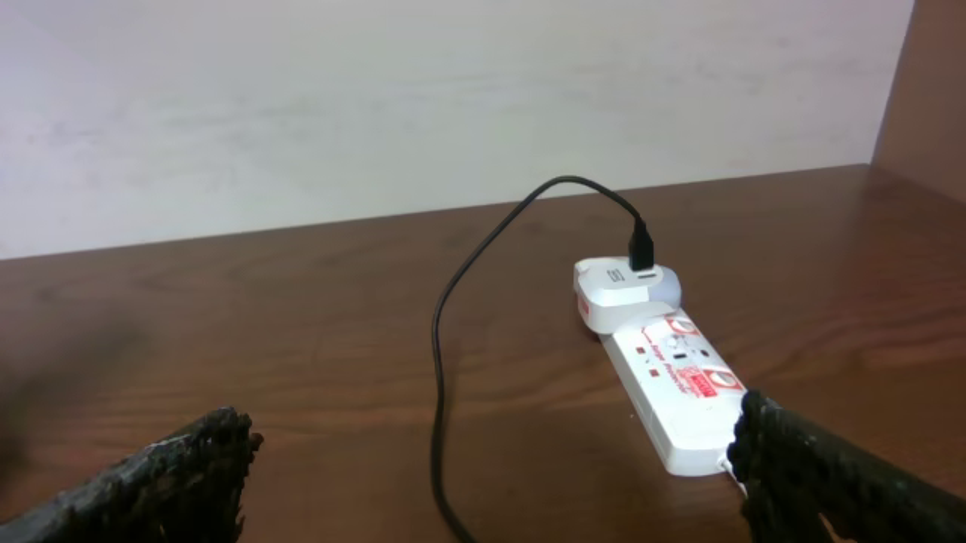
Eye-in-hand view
Side offset from my fingertips to the strip seen at x=679, y=379?
Answer:
right 12.1 centimeters
Which way is the white adapter seen at x=627, y=291 from the fingertips, left or right, and how far?
Answer:
right 10.0 centimeters
How far is the white adapter seen at x=627, y=291 beyond where the jaws currently end, along the gripper axis?
Answer:
about 22.7 centimeters
